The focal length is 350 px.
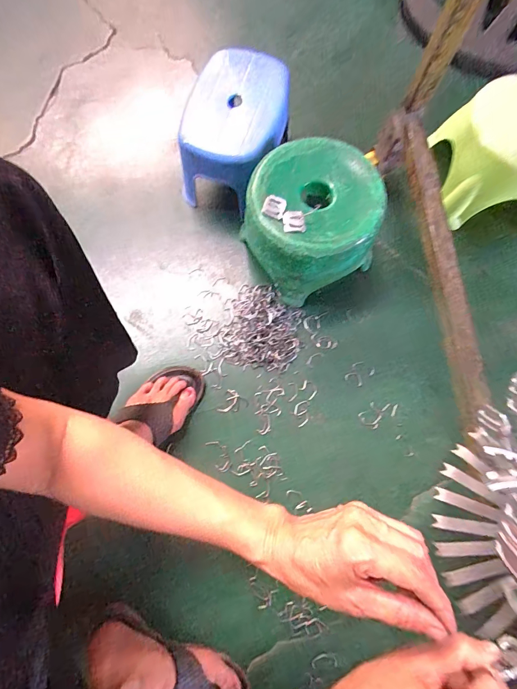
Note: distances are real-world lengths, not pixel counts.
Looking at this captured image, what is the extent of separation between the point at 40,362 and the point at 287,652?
0.53m

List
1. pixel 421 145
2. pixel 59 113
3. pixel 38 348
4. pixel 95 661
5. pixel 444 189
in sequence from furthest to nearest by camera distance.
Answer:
pixel 59 113 → pixel 444 189 → pixel 421 145 → pixel 95 661 → pixel 38 348

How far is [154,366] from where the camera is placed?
60.9 centimetres

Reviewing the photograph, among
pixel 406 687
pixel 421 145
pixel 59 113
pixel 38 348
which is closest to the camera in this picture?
pixel 406 687

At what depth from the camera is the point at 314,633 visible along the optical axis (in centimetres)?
51.1

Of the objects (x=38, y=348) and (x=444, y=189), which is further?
(x=444, y=189)

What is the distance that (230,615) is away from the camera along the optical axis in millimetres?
525

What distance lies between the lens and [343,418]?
0.60m

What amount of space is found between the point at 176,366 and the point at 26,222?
0.34m

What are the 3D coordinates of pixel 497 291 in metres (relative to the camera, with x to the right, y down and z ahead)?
(0.469, -0.104, 0.689)

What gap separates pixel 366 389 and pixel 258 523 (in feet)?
1.29

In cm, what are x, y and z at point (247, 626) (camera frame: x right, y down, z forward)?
(-1.6, 42.1, 52.2)

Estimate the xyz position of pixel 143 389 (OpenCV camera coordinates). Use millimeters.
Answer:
(-192, 76, 585)

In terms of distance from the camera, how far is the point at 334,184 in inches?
21.20

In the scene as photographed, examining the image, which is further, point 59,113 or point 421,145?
point 59,113

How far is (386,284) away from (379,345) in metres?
0.13

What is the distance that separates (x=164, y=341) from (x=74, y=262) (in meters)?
0.28

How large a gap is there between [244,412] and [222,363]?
0.09 m

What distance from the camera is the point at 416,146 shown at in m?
0.56

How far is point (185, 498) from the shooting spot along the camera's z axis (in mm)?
285

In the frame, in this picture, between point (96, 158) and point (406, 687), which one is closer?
point (406, 687)

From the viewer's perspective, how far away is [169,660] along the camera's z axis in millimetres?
458

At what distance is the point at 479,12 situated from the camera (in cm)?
83.1
